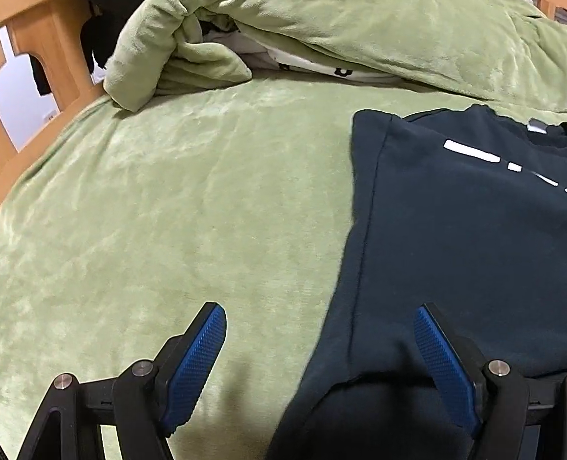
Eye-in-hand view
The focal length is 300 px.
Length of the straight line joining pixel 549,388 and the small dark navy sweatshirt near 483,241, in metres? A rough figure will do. 0.16 m
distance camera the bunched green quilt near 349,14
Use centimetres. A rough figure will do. 36 cm
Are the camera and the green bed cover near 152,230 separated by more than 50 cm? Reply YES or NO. NO
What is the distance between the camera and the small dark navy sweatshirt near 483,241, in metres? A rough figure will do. 0.19 m
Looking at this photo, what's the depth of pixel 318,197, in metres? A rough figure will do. 0.26 m
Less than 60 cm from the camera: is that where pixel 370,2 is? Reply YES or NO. YES
